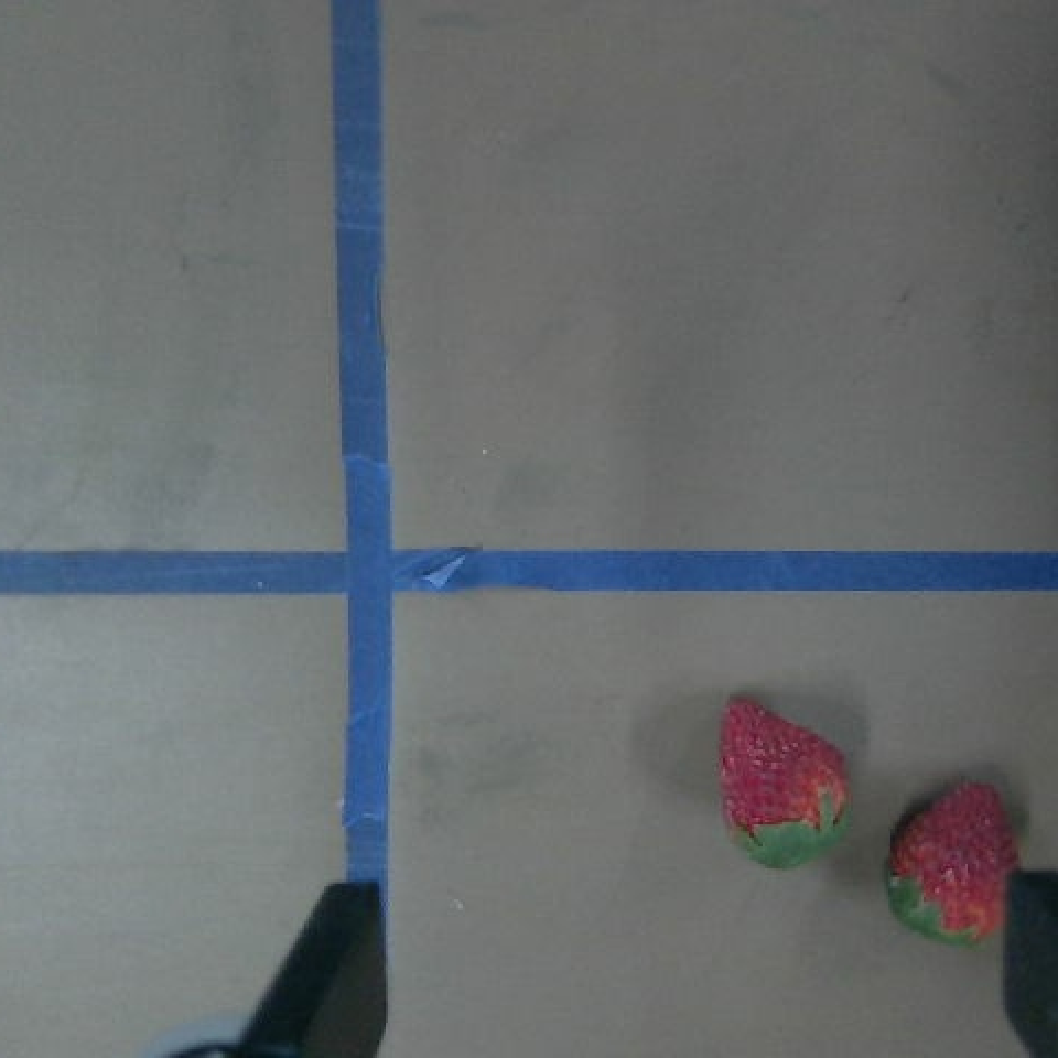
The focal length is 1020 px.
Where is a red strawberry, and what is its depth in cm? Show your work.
Location: (779, 772)
Endpoints: (784, 719), (784, 867)
Size in pixels = 867 - 719 = 148 px
True size ≈ 3.3 cm
Distance from the camera = focal length * true size / size in pixels = 1020 * 3.3 / 148 = 22.7 cm
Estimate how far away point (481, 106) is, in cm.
21.6
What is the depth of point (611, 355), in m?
0.23
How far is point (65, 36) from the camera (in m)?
0.20
